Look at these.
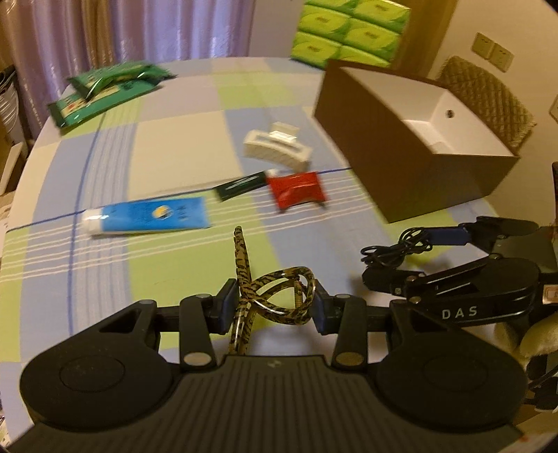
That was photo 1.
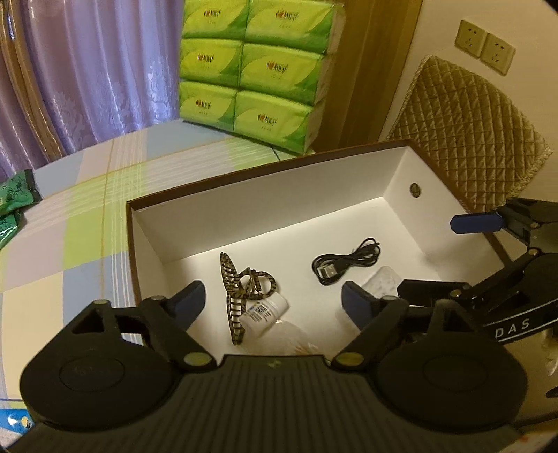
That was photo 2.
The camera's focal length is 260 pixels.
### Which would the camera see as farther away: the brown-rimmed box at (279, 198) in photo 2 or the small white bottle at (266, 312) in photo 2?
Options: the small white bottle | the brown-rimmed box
the brown-rimmed box

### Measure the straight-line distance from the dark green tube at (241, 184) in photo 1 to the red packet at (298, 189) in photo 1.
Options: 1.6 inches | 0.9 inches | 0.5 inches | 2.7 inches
2.7 inches

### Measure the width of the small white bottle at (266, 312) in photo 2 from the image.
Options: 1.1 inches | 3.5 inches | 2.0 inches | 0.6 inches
1.1 inches

